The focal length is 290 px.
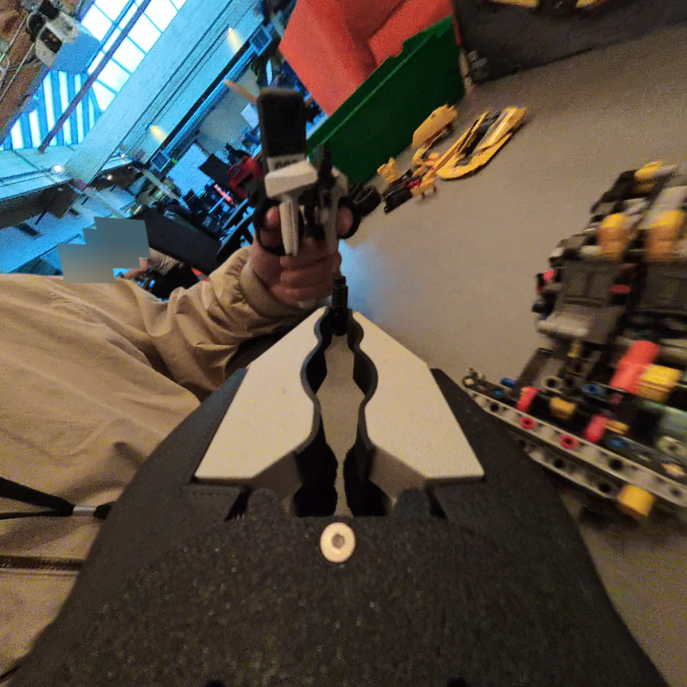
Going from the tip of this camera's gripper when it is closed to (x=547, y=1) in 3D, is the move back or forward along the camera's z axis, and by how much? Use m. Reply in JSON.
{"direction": "forward", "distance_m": 0.180}

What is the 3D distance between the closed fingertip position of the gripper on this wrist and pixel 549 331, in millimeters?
113

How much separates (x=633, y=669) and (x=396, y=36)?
0.874 m

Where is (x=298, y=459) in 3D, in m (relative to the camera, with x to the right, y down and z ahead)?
(-0.011, 0.028, 0.068)

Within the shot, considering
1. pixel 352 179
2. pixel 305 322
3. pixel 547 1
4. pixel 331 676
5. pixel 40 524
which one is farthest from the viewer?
pixel 352 179

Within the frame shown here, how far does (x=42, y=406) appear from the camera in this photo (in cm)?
26.8

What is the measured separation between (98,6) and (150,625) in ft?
22.528

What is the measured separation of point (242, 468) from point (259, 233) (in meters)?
0.228

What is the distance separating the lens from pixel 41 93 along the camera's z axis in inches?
162.69

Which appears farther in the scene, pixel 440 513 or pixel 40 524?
pixel 40 524

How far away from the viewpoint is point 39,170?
184.04 inches

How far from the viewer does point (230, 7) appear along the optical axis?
181.71 inches

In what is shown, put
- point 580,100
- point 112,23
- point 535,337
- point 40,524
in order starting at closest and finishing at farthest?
1. point 535,337
2. point 40,524
3. point 580,100
4. point 112,23

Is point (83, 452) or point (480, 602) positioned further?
point (83, 452)

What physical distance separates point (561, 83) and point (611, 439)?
42.6cm

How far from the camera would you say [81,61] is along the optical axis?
336.2 centimetres

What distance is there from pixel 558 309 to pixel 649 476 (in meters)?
0.092

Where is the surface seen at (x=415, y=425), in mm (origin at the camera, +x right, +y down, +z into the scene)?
(19, 22, 76)

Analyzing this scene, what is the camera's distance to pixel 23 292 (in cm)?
32.2

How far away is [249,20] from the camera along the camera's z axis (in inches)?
188.04

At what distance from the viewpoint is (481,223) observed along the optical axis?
28.1 centimetres

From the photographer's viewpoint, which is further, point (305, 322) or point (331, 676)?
point (305, 322)

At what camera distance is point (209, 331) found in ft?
1.331

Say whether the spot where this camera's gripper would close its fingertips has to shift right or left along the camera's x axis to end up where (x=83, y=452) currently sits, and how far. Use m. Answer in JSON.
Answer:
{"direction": "left", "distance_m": 0.241}

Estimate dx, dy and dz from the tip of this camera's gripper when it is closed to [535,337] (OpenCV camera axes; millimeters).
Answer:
(124, 11, 34)

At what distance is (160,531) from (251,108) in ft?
21.144

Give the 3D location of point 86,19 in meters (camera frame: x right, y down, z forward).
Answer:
(-3.391, -4.275, 3.807)
